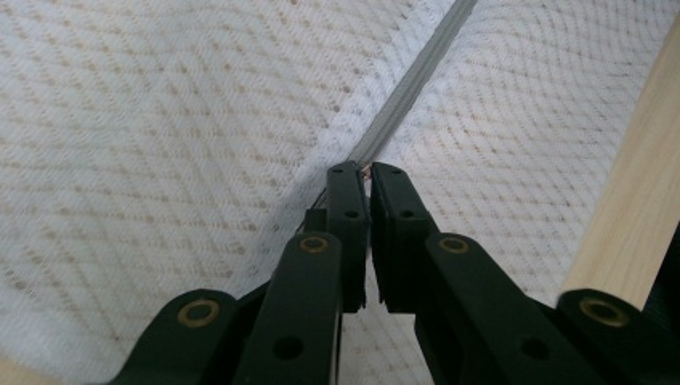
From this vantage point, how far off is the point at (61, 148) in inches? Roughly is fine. Around 4 inches.
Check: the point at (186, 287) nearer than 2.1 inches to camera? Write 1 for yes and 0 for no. 0
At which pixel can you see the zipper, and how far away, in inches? (409, 85), 5 inches
